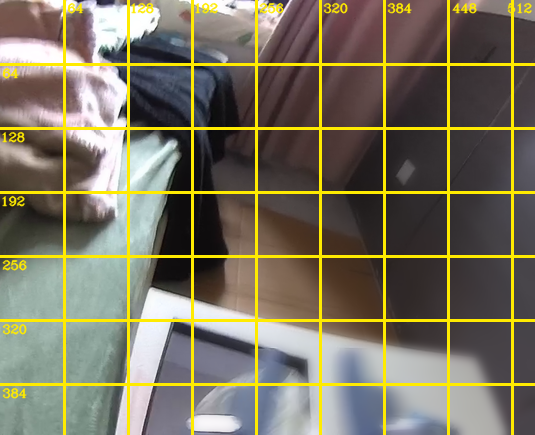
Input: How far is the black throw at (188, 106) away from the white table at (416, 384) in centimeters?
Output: ~60 centimeters
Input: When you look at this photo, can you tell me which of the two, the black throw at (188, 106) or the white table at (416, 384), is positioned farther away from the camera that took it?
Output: the black throw
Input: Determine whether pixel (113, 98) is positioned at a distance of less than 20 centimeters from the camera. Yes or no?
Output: no
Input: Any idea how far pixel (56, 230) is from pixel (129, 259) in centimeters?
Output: ~9 centimeters
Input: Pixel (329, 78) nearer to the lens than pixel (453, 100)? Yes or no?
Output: no
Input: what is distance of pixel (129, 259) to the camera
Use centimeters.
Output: ~33 centimeters
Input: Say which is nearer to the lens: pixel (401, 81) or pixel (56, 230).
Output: pixel (56, 230)
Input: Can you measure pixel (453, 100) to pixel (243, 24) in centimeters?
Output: ~94 centimeters
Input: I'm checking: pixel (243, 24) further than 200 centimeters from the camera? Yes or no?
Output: no
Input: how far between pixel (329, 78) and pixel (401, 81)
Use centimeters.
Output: ~33 centimeters
